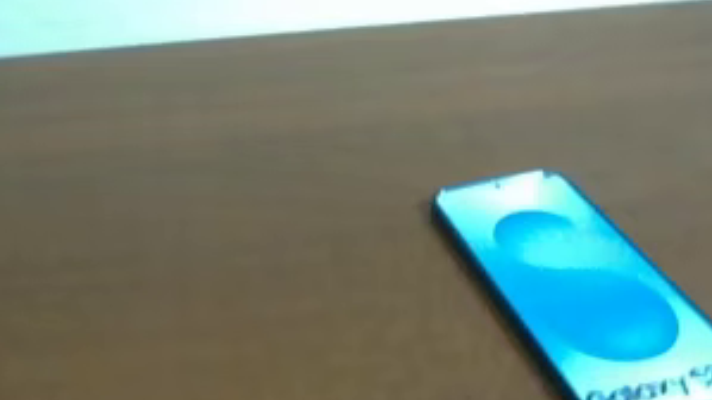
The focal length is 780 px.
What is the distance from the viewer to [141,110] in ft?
1.675

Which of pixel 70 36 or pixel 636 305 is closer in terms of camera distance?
pixel 636 305

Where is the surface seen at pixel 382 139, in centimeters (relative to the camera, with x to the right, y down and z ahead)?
(1.4, -3.7, 49.1)

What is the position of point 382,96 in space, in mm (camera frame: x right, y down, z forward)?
(16, -70, 535)

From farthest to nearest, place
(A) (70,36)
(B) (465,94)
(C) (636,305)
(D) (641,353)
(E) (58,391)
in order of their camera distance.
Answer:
(A) (70,36) → (B) (465,94) → (C) (636,305) → (D) (641,353) → (E) (58,391)

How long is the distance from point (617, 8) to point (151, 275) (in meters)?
0.469

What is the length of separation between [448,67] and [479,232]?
0.205m

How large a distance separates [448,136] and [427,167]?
41 millimetres

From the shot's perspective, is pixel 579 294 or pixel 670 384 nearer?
pixel 670 384

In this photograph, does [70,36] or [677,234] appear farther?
[70,36]

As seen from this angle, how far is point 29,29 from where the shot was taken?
565 mm

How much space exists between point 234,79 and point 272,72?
0.096ft

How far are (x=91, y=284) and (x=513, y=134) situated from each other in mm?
274

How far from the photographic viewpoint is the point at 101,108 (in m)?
0.512

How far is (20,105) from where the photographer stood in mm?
512

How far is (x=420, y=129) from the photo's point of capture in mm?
501

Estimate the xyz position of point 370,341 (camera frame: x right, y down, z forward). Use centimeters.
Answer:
(0.5, 6.3, 34.8)

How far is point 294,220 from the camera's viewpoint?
1.369 feet

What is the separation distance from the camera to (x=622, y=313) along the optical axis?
1.176ft

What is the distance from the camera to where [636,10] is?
0.667 m

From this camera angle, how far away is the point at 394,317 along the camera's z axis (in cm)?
36.1

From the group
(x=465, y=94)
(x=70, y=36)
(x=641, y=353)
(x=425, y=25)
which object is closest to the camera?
(x=641, y=353)

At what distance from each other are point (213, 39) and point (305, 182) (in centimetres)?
21.5
